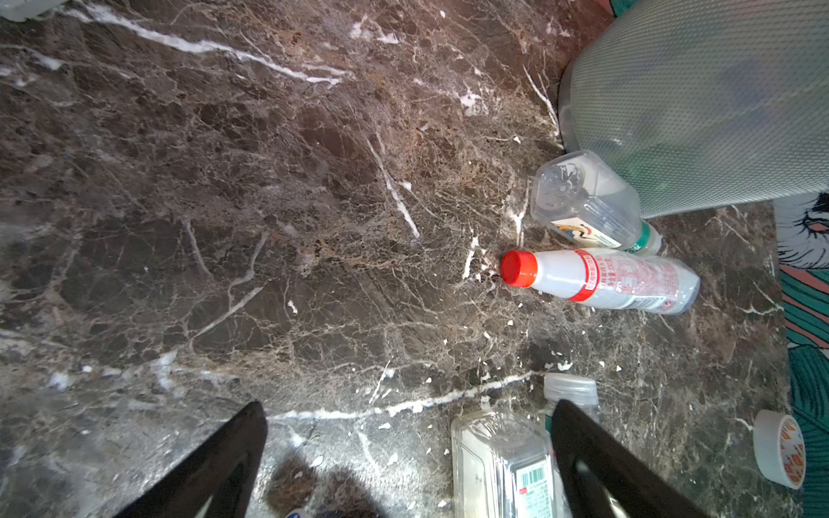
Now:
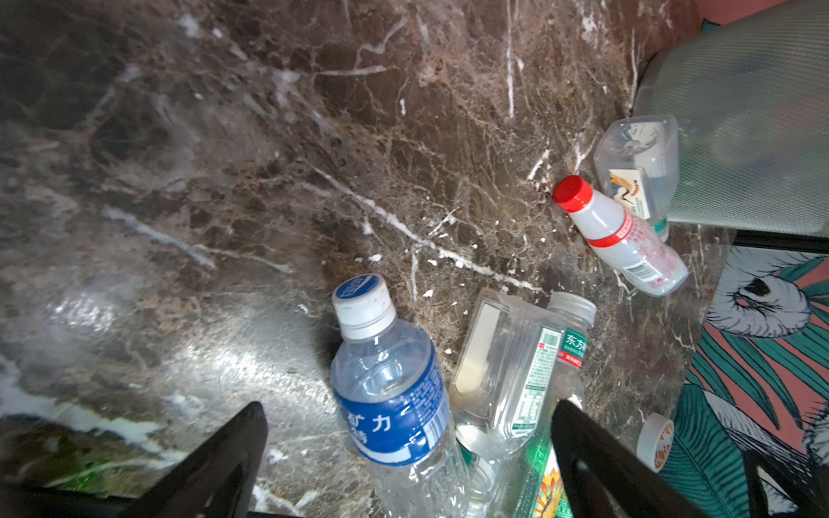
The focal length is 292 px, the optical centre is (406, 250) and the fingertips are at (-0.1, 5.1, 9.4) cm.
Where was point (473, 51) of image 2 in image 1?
[350, 210]
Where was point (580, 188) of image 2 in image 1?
[521, 264]
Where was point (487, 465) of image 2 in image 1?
out of view
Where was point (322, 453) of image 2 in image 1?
out of view
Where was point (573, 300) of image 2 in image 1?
[565, 384]
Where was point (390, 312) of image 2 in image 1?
out of view
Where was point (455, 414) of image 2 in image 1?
out of view
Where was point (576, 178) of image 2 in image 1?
[515, 253]
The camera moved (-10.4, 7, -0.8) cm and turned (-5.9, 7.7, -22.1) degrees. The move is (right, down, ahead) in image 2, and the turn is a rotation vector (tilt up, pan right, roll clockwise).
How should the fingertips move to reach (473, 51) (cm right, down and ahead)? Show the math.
Match in image 1: (350, 210)
Lens distortion: small
With the camera's turn undone = (350, 210) rotated by (5.9, -7.7, 22.1) degrees = (334, 151)
Shift in x = 334 − 473 = -139 px
Pixels from centre = 334 − 406 = -72 px
Depth = (focal length × move right − pixels from centre × move ahead) / shift = (292 × (-10.4) − (-72) × (-0.8)) / (-139) = (-3036.8 − 57.6) / (-139) = -3094.4 / (-139) = 22.3 cm
Right of the camera ≈ 5.2 cm
Down from the camera ≈ -14.2 cm
From the fingertips = (right, down, depth) − fingertips = (5.2, -14.2, 22.3) − (-0.1, 5.1, 9.4) = (5.3, -19.3, 12.9) cm
Between the fingers? no
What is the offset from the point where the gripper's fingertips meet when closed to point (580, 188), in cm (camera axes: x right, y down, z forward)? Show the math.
Match in image 1: (521, 264)
Lens distortion: small
With the camera's turn undone = (521, 264) rotated by (5.9, -7.7, 22.1) degrees = (471, 268)
Shift in x = 471 − 580 = -109 px
Pixels from centre = 471 − 406 = 65 px
Depth = (focal length × move right − pixels from centre × move ahead) / shift = (292 × (-10.4) − 65 × (-0.8)) / (-109) = (-3036.8 − (-52)) / (-109) = -2984.8 / (-109) = 27.4 cm
Right of the camera ≈ 16.5 cm
Down from the camera ≈ -5.4 cm
From the fingertips = (right, down, depth) − fingertips = (16.5, -5.4, 27.4) − (-0.1, 5.1, 9.4) = (16.6, -10.5, 18.0) cm
Between the fingers? no
